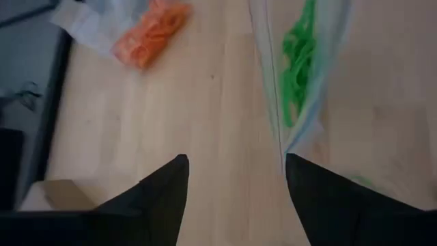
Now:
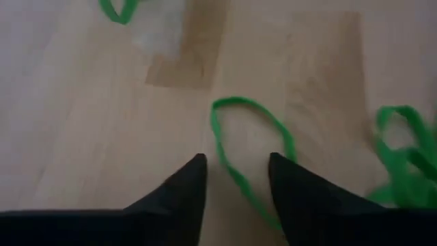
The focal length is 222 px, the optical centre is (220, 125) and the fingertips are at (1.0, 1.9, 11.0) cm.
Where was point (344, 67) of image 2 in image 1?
[416, 154]
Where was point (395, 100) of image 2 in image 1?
out of view
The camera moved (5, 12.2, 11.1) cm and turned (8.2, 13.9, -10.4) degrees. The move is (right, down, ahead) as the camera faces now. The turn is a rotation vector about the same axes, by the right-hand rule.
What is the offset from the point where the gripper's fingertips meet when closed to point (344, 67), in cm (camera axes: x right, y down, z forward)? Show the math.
Same point in image 1: (416, 154)
Lens distortion: small
With the camera's turn undone = (416, 154) rotated by (-8.2, -13.9, 10.4) degrees = (331, 207)
Shift in y = 207 - 67 = 140 px
Pixels from centre = 207 - 125 = 82 px
Depth = (focal length * move down - pixels from centre * move ahead) / shift = (222 * 12.2 - 82 * 11.1) / 140 = (2708.4 - 910.2) / 140 = 1798.2 / 140 = 12.8 cm
Right of the camera = (x - centre x) * depth / focal length = (344 - 220) * 12.8 / 222 = 7.1 cm
Down from the camera = (y - centre y) * depth / focal length = (67 - 125) * 12.8 / 222 = -3.3 cm
From the fingertips = (right, down, depth) - fingertips = (7.1, -3.3, 12.8) - (1.0, 1.9, 11.0) = (6.1, -5.2, 1.8) cm
Between the fingers? no
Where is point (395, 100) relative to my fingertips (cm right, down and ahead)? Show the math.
Same point in image 1: out of view, so can't triangulate
Depth: about 11.6 cm
Right of the camera: about 9.3 cm
Down from the camera: about -1.3 cm
From the fingertips = (right, down, depth) - fingertips = (9.3, -1.3, 11.6) - (1.0, 1.9, 11.0) = (8.3, -3.2, 0.6) cm
Between the fingers? no
